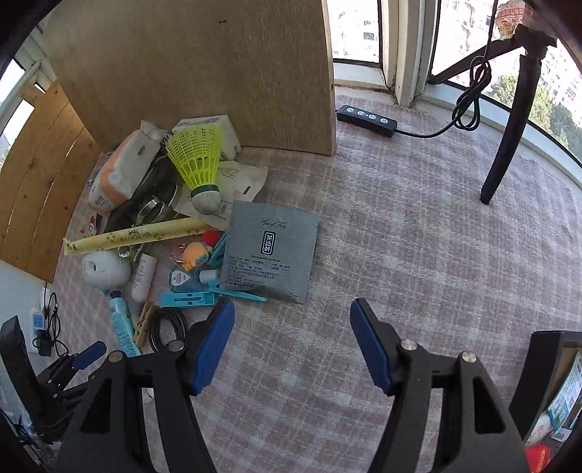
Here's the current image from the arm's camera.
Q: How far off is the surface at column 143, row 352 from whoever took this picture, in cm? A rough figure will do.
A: 19 cm.
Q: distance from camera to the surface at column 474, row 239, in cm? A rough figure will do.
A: 16 cm.
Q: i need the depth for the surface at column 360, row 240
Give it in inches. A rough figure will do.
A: 7 in.
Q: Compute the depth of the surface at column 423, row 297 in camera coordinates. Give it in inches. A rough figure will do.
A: 6 in.
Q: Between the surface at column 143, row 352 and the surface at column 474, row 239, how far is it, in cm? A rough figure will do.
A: 36 cm.
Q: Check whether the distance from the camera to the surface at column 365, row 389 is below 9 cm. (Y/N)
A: N.
